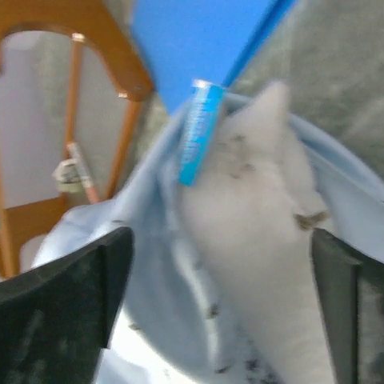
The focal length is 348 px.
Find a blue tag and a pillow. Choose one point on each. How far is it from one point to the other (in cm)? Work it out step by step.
Blue tag: at (199, 132), depth: about 16.4 cm
Pillow: at (258, 225), depth: about 15.8 cm
Offset in the image plane: about 5.1 cm
Depth offset = 16.4 - 15.8 = 0.6 cm
Total distance = sqrt(offset in the image plane^2 + depth offset^2) = sqrt(5.1^2 + 0.6^2) = 5.1 cm
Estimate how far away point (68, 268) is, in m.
0.092
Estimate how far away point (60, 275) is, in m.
0.088
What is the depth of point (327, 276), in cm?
11.7
